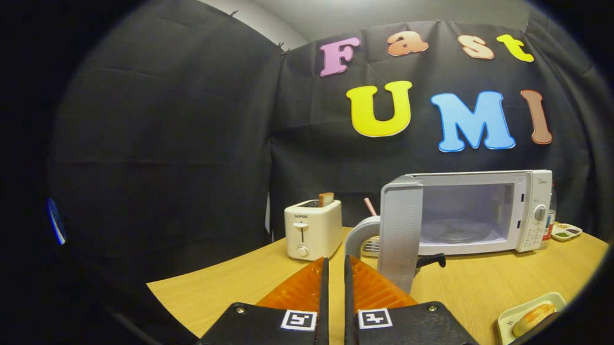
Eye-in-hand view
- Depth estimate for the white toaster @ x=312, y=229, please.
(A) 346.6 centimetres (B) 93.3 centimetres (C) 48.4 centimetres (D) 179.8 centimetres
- C
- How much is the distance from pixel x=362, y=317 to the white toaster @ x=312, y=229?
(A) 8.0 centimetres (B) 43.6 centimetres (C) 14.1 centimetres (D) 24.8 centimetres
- B
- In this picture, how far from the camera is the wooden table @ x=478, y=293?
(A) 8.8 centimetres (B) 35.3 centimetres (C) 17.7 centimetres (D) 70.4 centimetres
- C
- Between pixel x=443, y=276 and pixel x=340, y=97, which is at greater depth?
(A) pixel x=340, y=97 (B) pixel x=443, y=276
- A
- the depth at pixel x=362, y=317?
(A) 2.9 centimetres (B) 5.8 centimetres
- B
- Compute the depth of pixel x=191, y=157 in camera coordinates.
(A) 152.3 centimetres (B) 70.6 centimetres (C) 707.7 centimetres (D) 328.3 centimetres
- B
